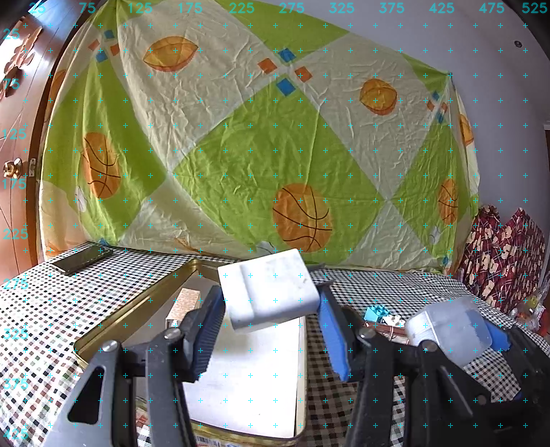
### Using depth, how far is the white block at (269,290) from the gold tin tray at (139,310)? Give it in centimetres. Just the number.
20.4

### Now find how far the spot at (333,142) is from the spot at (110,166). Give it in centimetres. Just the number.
54.2

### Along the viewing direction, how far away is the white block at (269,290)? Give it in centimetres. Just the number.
10.8

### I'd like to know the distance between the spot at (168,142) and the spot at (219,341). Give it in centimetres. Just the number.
41.3

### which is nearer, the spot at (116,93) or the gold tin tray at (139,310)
gold tin tray at (139,310)

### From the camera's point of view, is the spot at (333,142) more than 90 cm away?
no

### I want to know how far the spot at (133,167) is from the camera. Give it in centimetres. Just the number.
42.2

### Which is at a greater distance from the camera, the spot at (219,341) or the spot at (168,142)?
spot at (168,142)

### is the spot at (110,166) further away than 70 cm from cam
no

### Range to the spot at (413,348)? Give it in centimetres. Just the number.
6.6

